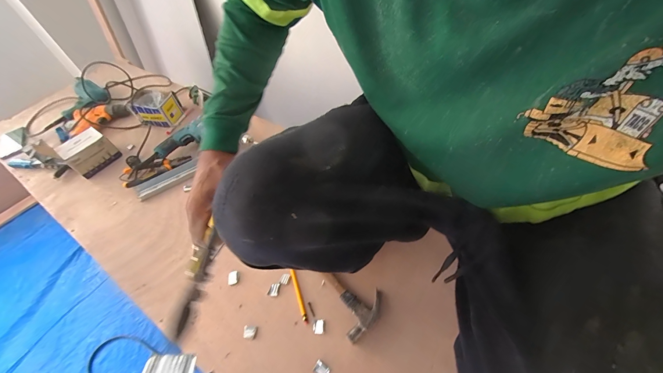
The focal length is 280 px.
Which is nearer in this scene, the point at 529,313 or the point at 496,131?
the point at 496,131

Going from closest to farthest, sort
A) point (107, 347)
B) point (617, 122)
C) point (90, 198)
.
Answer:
point (617, 122) < point (90, 198) < point (107, 347)

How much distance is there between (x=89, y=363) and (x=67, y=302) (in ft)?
1.159

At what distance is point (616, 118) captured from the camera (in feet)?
0.519

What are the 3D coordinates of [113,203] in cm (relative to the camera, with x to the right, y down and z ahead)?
(-61.5, 4.8, 80.0)

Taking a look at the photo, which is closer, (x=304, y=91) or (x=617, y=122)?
(x=617, y=122)

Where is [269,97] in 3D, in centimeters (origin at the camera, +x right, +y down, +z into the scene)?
(-10.6, -15.1, 48.2)

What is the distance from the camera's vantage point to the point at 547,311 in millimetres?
225

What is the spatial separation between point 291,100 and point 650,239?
1.581 feet

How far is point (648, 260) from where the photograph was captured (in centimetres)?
23.5

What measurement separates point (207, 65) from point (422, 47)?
8.301ft

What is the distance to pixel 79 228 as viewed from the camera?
2.489 feet

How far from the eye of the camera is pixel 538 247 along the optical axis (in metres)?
0.272

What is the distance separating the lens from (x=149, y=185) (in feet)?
2.677

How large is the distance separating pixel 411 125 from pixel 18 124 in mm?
1507

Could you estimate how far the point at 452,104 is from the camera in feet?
0.793

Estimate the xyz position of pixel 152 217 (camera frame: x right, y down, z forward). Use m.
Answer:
(-0.476, 0.082, 0.756)

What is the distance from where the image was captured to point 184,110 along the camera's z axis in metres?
1.045

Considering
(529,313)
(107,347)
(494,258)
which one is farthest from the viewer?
(107,347)

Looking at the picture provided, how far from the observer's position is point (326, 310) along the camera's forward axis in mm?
571

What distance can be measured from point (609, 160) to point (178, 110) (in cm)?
110.0

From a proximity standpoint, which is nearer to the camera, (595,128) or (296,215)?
(595,128)

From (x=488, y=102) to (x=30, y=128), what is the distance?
148.3 cm
